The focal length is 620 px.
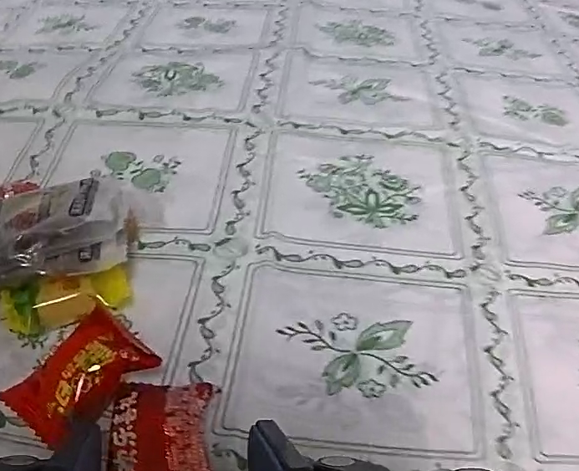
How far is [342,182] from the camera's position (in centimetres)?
27.3

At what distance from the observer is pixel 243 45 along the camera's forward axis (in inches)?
14.88

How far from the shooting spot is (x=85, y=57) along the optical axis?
0.36m

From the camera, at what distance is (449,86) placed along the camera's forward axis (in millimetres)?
349

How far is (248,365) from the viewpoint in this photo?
199 millimetres

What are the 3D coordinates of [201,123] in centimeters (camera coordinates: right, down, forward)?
(-4.2, -5.5, 30.4)

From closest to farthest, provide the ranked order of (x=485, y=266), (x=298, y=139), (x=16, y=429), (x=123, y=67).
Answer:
(x=16, y=429), (x=485, y=266), (x=298, y=139), (x=123, y=67)

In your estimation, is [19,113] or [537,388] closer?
[537,388]

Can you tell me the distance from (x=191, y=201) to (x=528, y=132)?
182 millimetres

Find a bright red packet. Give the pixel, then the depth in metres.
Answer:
(83,376), 0.173 metres

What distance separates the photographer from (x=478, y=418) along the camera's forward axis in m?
0.19

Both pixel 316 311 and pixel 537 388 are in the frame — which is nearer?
pixel 537 388

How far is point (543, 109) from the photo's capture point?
334 mm

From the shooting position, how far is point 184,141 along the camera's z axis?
0.29 meters

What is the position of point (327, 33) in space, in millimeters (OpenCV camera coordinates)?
(28, -133, 399)

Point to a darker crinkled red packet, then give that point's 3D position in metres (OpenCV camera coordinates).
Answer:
[166,451], at (-0.030, 0.055, 0.151)

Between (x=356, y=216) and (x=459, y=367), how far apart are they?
0.269 feet

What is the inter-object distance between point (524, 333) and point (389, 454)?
7.2 centimetres

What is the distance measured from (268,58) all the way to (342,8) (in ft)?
0.35
